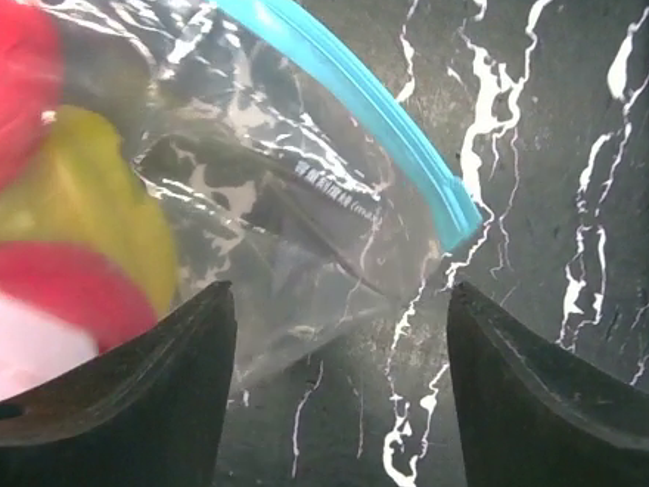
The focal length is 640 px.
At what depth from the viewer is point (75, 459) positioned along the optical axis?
0.214 feet

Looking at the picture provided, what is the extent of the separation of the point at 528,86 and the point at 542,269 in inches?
3.14

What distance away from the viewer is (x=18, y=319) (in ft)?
0.49

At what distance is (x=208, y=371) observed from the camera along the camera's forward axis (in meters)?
0.12

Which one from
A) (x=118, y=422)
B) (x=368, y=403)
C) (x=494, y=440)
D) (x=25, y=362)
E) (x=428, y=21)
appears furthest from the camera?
(x=368, y=403)

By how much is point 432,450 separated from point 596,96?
172mm

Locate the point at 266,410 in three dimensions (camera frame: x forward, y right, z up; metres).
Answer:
(0.283, -0.025, -0.072)

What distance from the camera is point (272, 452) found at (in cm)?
28.6

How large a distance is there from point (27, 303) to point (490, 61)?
0.20 metres

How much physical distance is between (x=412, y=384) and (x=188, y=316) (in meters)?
0.18

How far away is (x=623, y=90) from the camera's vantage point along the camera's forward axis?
26.7cm

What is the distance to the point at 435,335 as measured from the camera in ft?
0.92

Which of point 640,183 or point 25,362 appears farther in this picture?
point 640,183

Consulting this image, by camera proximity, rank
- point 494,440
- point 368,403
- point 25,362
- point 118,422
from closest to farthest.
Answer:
point 118,422 < point 494,440 < point 25,362 < point 368,403

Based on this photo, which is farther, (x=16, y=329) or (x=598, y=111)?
(x=598, y=111)

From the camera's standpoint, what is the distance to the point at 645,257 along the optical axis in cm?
28.2

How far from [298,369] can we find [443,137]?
11.7 centimetres

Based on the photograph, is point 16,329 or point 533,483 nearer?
point 533,483

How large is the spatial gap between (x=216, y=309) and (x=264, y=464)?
180mm

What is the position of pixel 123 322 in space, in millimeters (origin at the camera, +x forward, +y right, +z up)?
(172, -53, -21)

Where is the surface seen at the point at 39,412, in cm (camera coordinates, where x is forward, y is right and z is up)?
(7.6, -3.3, -1.9)

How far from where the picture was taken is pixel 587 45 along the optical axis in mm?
263

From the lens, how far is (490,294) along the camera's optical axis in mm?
280
